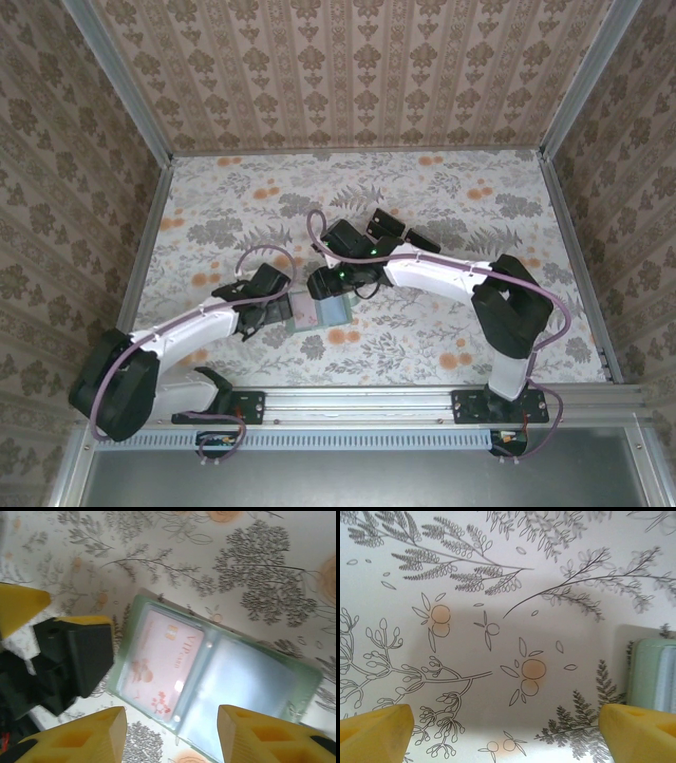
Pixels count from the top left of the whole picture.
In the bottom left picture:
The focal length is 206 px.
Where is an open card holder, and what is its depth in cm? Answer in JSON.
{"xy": [252, 679], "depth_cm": 15.4}
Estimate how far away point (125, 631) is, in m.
0.21
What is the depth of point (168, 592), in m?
0.19
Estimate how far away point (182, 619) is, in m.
0.17
